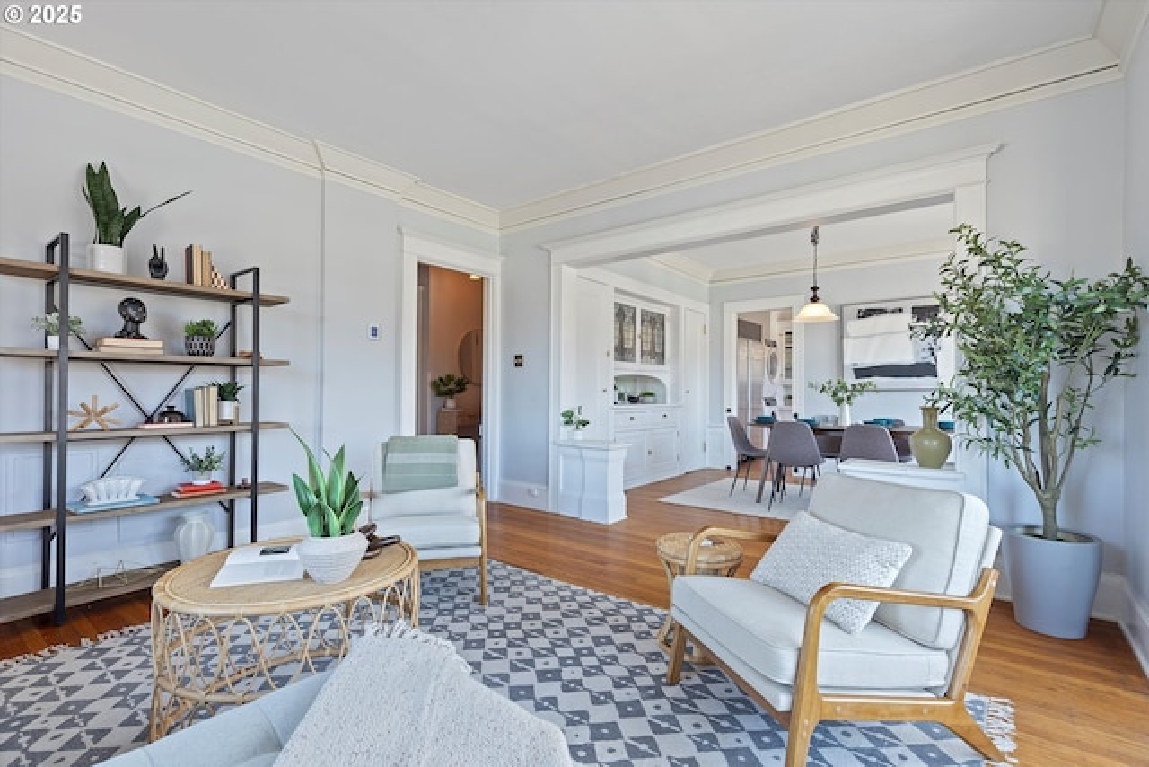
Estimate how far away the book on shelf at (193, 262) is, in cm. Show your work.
Endpoints: (193, 244), (193, 285)
True size ≈ 24.1 cm
Apparent size = 285 - 244 = 41 px
Focal length ≈ 530 px
Distance = focal length · true size / apparent size = 530 · 24.1 / 41 = 311.5 cm
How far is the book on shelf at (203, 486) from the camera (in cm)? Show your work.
Endpoints: (174, 490), (225, 486)
True size ≈ 30.6 cm
Apparent size = √((225 - 174)² + (490 - 486)²) = 51 px
Distance = focal length · true size / apparent size = 530 · 30.6 / 51 = 318.0 cm
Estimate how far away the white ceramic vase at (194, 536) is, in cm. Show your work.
Endpoints: (191, 511), (191, 560)
True size ≈ 28.5 cm
Apparent size = 560 - 511 = 49 px
Distance = focal length · true size / apparent size = 530 · 28.5 / 49 = 308.3 cm
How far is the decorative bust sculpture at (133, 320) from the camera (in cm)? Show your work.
Endpoints: (131, 297), (131, 339)
True size ≈ 23.3 cm
Apparent size = 339 - 297 = 42 px
Distance = focal length · true size / apparent size = 530 · 23.3 / 42 = 294.0 cm
